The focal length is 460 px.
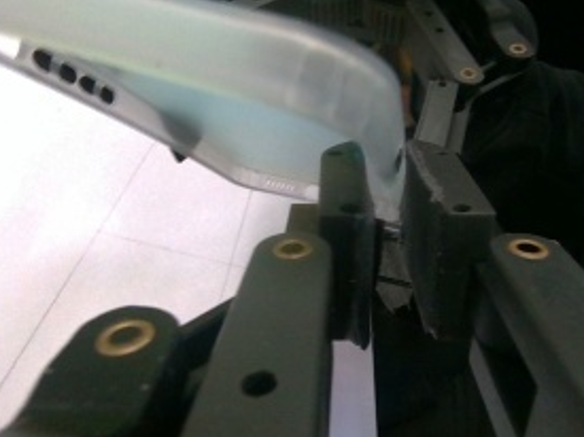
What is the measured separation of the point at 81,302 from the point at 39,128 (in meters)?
0.18

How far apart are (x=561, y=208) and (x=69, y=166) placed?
0.39 m

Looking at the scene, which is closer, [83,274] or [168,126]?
[168,126]

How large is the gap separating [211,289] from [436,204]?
0.26 meters

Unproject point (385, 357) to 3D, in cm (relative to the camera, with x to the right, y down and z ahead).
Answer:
(6.8, 10.0, 32.6)

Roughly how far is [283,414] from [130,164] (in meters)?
0.38

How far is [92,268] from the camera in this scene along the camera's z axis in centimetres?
31.4

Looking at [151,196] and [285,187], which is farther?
[151,196]

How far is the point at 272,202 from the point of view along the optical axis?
1.354ft

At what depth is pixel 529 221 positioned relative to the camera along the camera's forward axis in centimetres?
35.0

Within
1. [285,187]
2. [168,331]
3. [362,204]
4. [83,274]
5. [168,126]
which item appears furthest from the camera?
[83,274]

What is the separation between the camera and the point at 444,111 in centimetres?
13.7

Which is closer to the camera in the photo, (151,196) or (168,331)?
(168,331)

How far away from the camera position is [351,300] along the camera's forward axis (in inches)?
3.44

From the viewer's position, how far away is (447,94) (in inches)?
5.51

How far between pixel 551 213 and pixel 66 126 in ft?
1.34

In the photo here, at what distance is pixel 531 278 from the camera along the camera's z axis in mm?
67

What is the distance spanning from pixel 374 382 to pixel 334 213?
255mm

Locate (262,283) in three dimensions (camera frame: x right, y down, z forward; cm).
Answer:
(-0.4, 1.0, 7.2)

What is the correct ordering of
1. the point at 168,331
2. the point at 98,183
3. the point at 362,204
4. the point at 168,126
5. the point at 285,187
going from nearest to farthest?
the point at 168,331, the point at 362,204, the point at 168,126, the point at 285,187, the point at 98,183

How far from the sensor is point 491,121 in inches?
11.23

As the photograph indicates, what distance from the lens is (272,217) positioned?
0.40m

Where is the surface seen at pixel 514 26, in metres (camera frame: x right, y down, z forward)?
(0.080, -0.069, 0.156)
